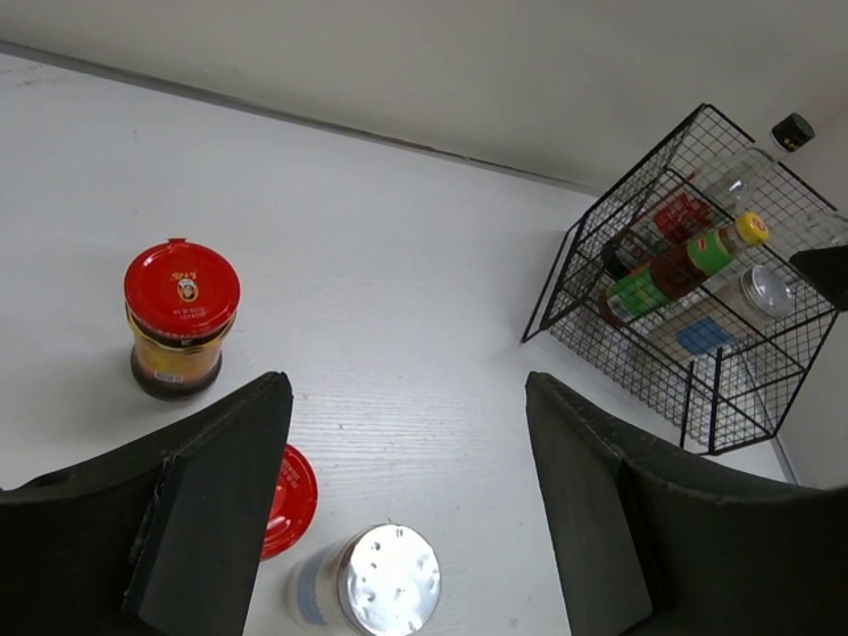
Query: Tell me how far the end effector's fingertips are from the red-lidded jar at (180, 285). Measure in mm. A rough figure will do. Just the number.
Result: 222
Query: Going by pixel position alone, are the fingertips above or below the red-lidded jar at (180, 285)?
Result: below
